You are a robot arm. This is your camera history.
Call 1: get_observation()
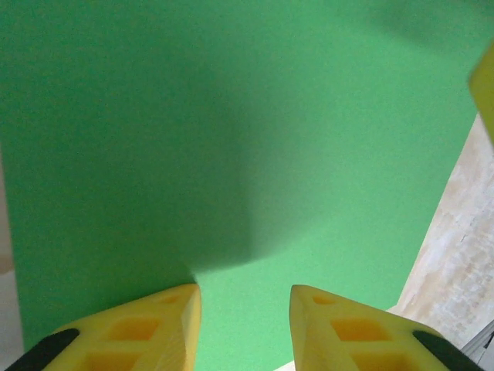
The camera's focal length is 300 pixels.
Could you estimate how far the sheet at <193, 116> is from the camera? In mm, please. 71
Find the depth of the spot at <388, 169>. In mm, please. 128
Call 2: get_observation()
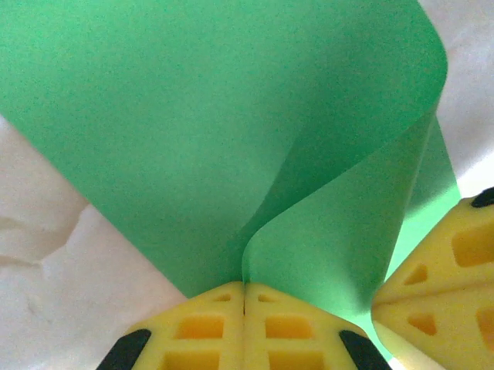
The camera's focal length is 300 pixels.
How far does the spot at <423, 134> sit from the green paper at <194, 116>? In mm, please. 74
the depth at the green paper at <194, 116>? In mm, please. 75
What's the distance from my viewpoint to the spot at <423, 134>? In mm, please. 98
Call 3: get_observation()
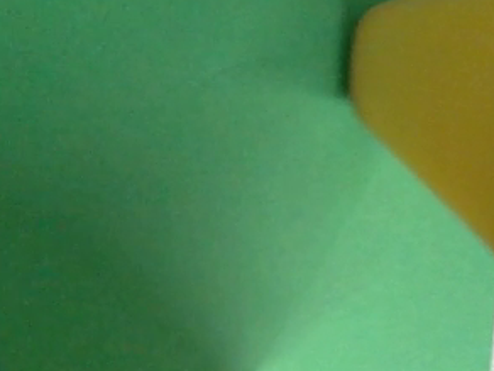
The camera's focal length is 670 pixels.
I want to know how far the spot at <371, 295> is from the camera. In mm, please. 114
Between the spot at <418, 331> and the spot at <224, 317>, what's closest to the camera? spot at <224, 317>
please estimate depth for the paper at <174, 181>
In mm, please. 89
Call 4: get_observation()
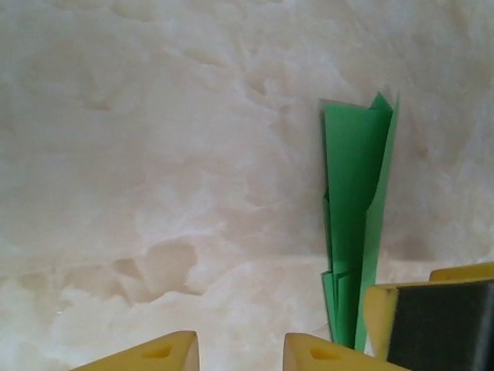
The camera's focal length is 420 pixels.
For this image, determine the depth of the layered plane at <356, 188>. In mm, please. 263
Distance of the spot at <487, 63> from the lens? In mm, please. 375
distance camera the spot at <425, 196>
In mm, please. 307
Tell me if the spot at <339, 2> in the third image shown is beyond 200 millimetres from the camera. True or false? False.
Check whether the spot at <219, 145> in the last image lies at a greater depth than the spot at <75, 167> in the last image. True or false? True.
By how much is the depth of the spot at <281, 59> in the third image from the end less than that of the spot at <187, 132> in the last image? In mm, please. 122
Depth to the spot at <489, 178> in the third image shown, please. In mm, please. 74
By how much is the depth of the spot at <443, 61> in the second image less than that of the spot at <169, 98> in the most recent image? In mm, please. 101
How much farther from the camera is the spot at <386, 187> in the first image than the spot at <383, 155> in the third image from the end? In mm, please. 39
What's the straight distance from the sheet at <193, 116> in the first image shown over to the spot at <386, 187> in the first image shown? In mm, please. 99
